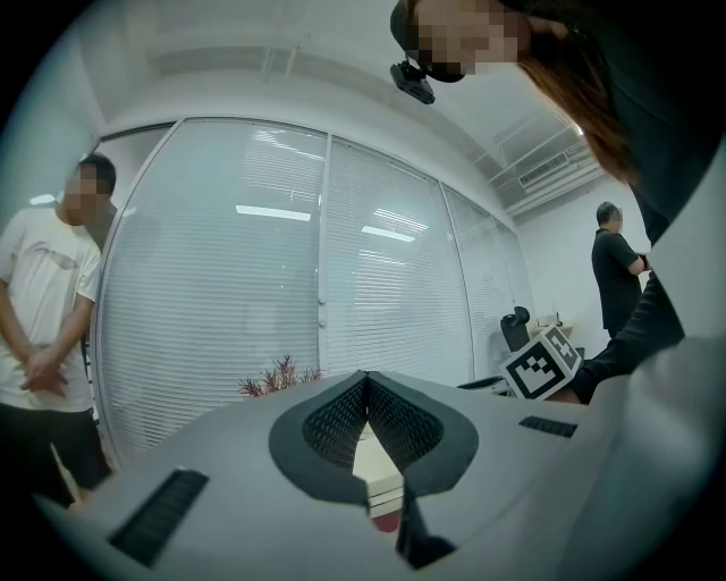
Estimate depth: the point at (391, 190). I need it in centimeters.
roughly 107.7 centimeters

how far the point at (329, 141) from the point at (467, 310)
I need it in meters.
roughly 1.551 meters

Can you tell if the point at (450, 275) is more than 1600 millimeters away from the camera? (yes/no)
no

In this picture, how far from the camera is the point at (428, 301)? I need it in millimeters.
roughly 997 millimeters

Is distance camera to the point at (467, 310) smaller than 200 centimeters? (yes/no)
yes

